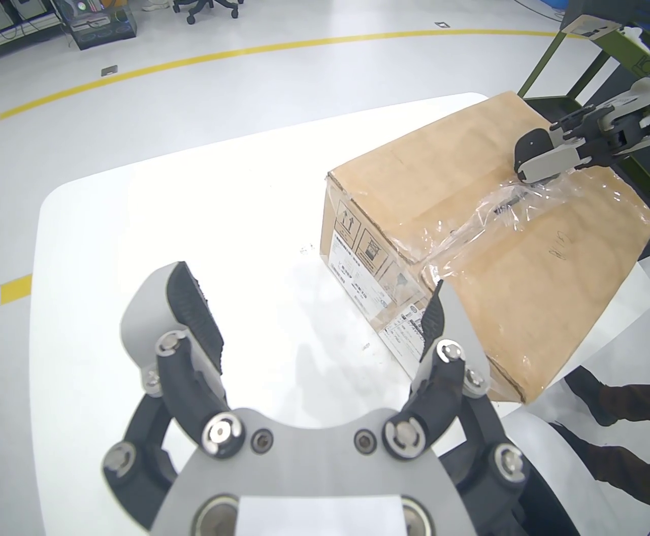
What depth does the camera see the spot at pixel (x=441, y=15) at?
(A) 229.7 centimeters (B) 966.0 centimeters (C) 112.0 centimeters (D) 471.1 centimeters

A

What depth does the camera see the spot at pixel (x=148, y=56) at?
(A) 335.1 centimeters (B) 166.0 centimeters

B

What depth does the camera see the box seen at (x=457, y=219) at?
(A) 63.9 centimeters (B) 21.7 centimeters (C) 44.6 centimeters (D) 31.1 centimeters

B

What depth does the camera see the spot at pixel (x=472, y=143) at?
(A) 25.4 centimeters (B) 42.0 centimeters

A

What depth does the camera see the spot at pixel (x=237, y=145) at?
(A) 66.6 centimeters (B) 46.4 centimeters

B

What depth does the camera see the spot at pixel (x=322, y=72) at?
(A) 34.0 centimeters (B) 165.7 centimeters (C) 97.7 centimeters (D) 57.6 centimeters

B

